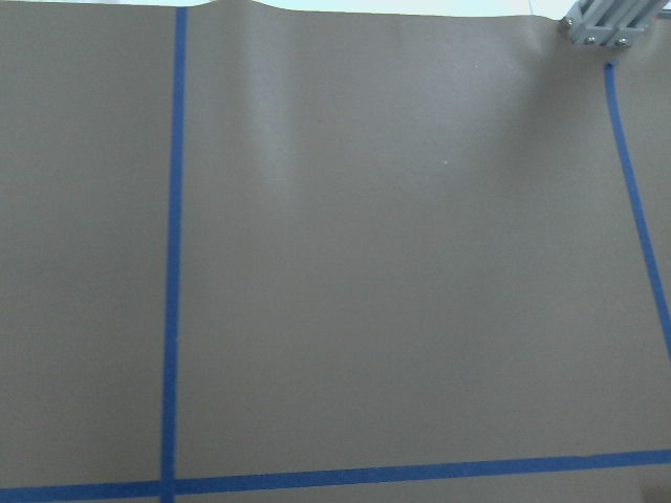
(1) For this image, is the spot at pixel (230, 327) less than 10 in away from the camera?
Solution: Nope.
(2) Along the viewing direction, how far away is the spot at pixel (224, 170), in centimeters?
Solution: It's roughly 41.2 cm from the lens.
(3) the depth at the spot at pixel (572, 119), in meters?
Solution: 0.458 m, roughly.
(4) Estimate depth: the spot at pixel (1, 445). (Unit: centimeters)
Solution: That's 34.3 cm.
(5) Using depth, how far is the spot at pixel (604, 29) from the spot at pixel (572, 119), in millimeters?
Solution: roughly 95 mm
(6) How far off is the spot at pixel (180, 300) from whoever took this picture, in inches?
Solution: The camera is 15.0 in from the spot at pixel (180, 300).
